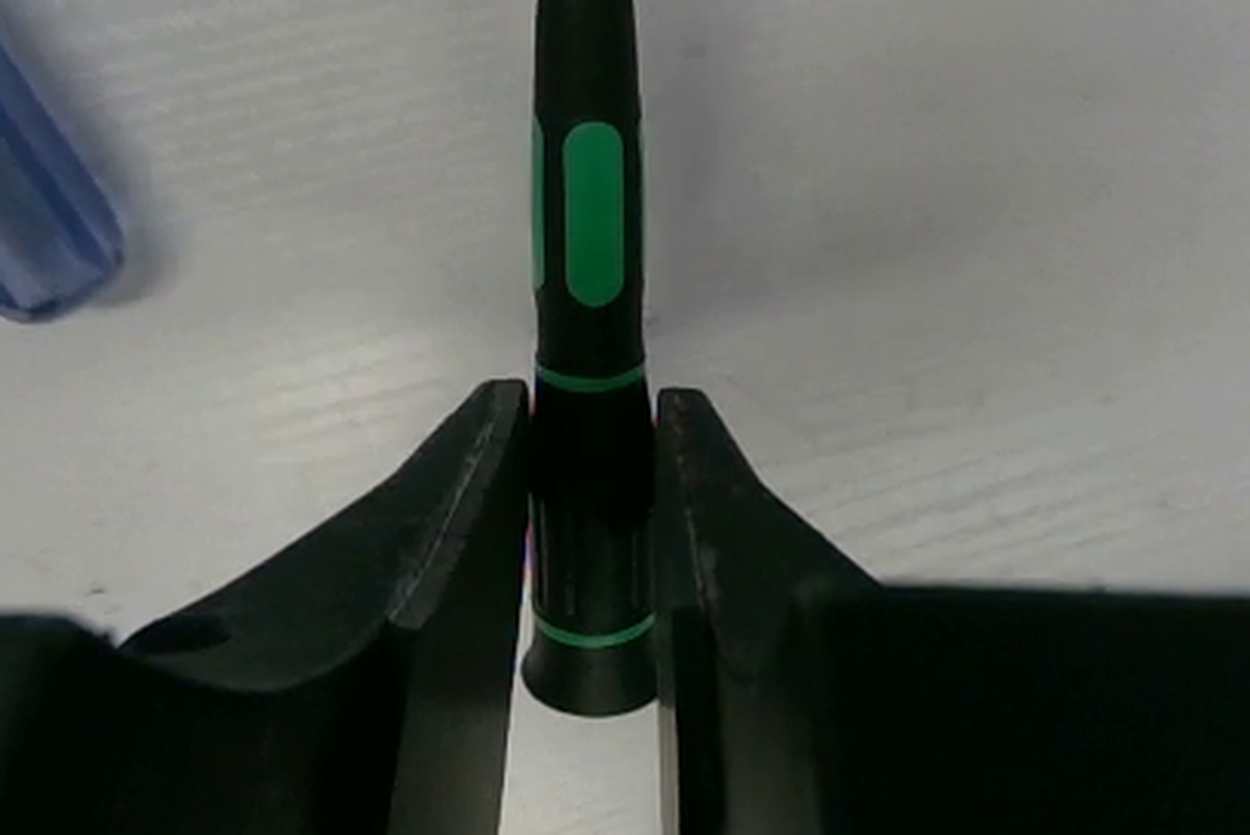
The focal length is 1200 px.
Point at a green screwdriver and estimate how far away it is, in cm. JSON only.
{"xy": [591, 659], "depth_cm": 14.4}
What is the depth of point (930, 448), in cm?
19.0
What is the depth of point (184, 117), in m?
0.159
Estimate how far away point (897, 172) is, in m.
0.173
